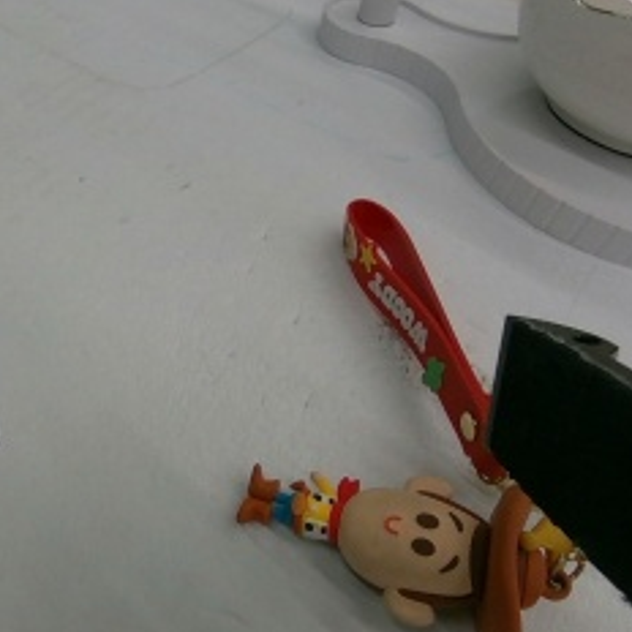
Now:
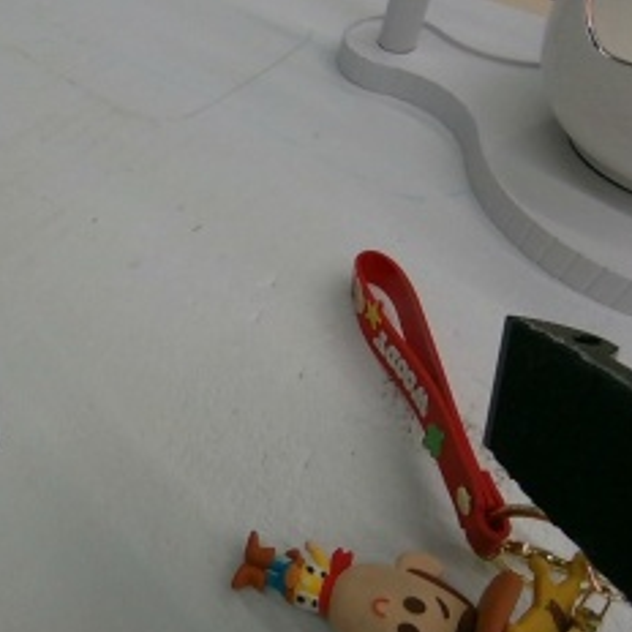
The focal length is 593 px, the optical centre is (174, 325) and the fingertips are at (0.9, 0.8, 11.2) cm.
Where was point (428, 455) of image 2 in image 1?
[427, 391]
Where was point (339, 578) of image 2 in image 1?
[347, 505]
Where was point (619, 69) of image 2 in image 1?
[597, 19]
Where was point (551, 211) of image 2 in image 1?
[535, 166]
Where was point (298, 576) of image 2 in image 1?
[305, 504]
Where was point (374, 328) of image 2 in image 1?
[369, 271]
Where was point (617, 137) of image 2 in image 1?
[597, 91]
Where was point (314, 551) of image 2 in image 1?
[320, 481]
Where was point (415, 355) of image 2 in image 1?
[412, 292]
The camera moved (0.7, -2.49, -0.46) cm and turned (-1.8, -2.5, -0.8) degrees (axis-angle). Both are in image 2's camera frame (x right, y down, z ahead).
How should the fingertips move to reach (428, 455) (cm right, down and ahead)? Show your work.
Same point in image 1: (427, 391)
Lens distortion: small
Corrected for the turn = (427, 391) rotated by (1.8, 2.5, 0.8) degrees = (456, 377)
Parallax in y = 377 − 455 = -78 px
Pixels from centre = 377 − 325 = 52 px
Depth = (focal length × move down − pixels from centre × move ahead) / parallax = (593 × (-2.49) − 52 × (-0.46)) / (-78) = (-1476.57 − (-23.92)) / (-78) = -1452.65 / (-78) = 18.6 cm
Right of the camera = (x − centre x) × depth / focal length = (428 − 174) × 18.6 / 593 = 8.0 cm
Down from the camera = (y − centre y) × depth / focal length = (455 − 325) × 18.6 / 593 = 4.1 cm
Offset = (right, down, depth) − fingertips = (8.0, 4.1, 18.6) − (0.9, 0.8, 11.2) = (7.1, 3.3, 7.4) cm
Between the fingers? no
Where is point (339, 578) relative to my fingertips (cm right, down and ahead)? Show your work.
Same point in image 1: (347, 505)
Lens distortion: small
Corrected for the turn = (347, 505) rotated by (1.8, 2.5, 0.8) degrees = (371, 490)
Parallax in y = 490 − 578 = -88 px
Pixels from centre = 490 − 325 = 165 px
Depth = (focal length × move down − pixels from centre × move ahead) / parallax = (593 × (-2.49) − 165 × (-0.46)) / (-88) = (-1476.57 − (-75.9)) / (-88) = -1400.67 / (-88) = 15.9 cm
Right of the camera = (x − centre x) × depth / focal length = (339 − 174) × 15.9 / 593 = 4.4 cm
Down from the camera = (y − centre y) × depth / focal length = (578 − 325) × 15.9 / 593 = 6.8 cm
Offset = (right, down, depth) − fingertips = (4.4, 6.8, 15.9) − (0.9, 0.8, 11.2) = (3.5, 6.0, 4.7) cm
Between the fingers? no
